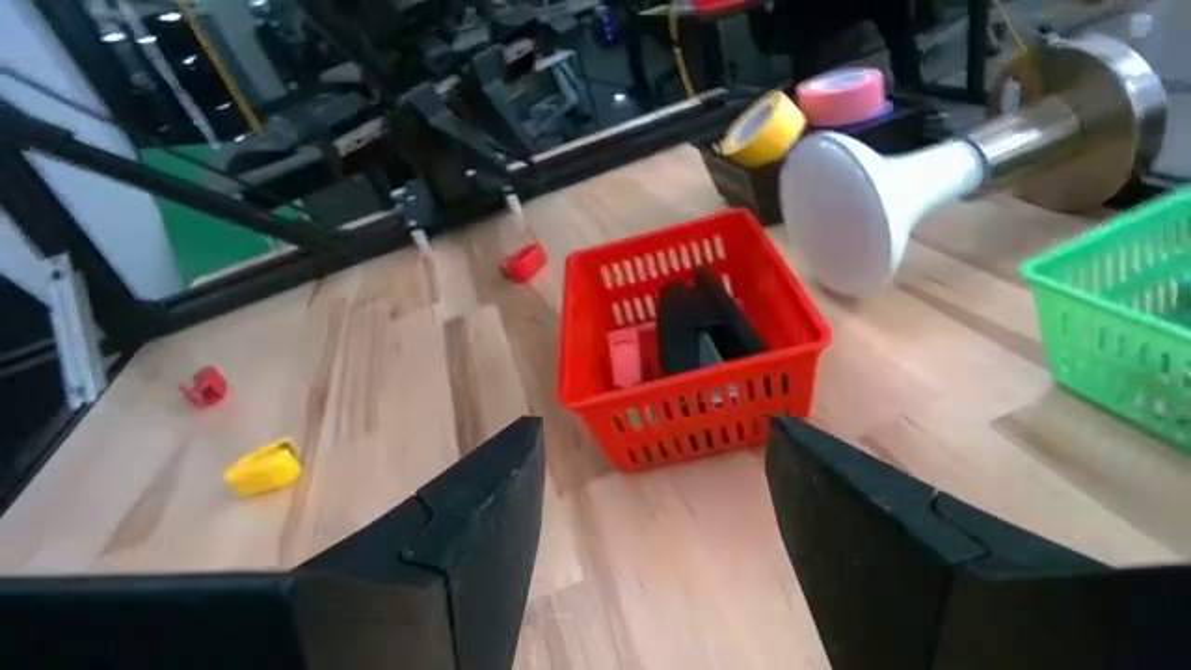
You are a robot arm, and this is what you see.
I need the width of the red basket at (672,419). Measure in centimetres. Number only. 11.4
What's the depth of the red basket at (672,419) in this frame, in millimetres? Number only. 263
